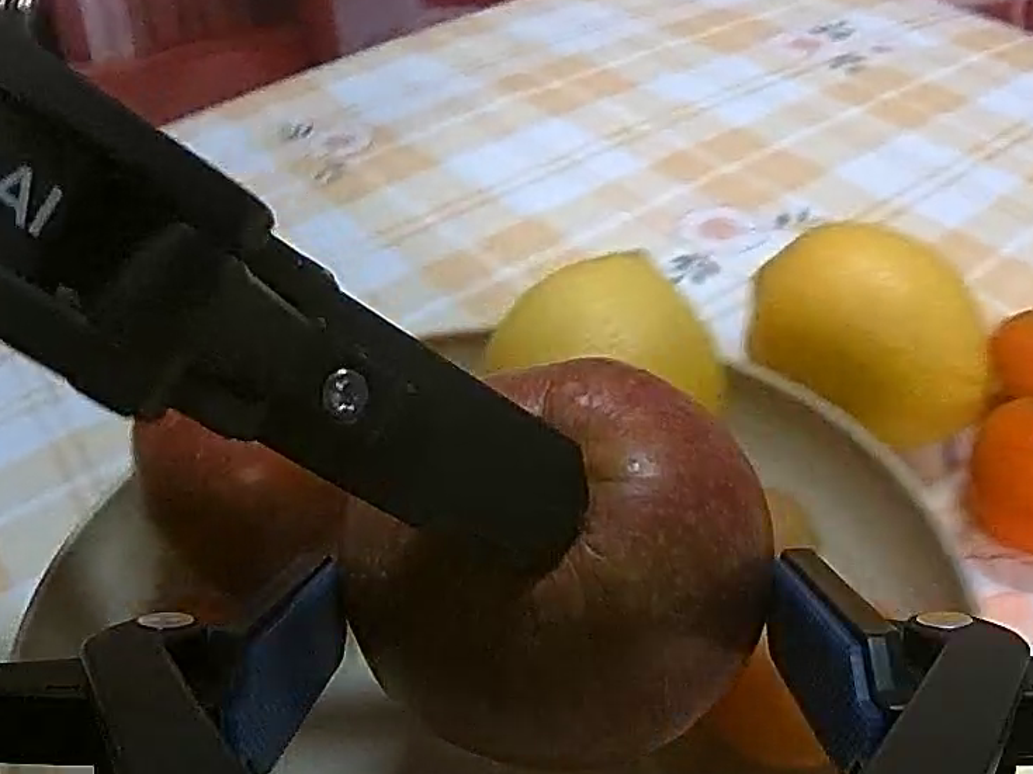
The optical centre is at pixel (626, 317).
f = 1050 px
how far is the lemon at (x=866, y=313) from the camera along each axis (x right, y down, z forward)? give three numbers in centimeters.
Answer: (7.3, -0.2, 24.0)
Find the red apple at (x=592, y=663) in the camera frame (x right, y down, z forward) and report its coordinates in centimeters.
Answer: (0.4, 4.1, 12.3)
